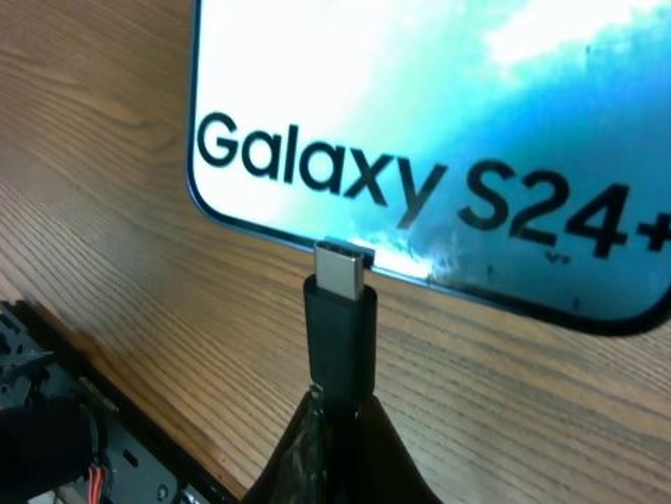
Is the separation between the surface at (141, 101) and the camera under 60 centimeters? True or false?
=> True
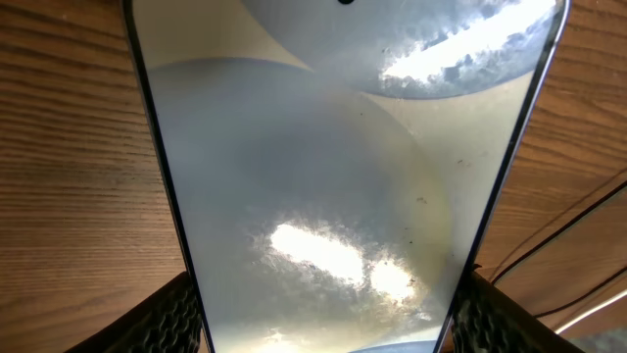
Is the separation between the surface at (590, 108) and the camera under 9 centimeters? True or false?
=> False
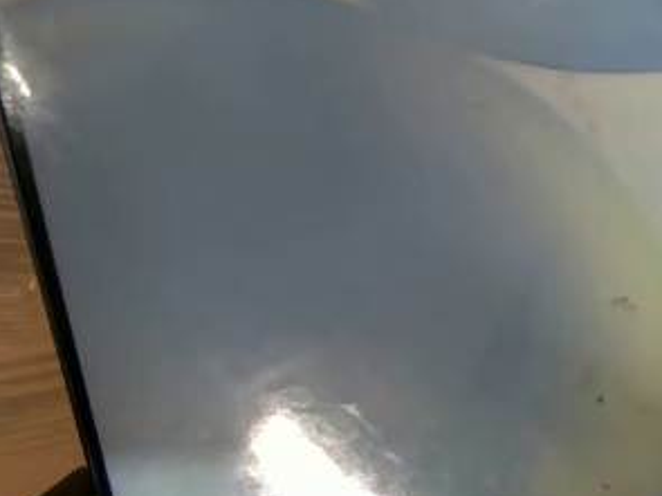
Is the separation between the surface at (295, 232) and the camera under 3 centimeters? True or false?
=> False
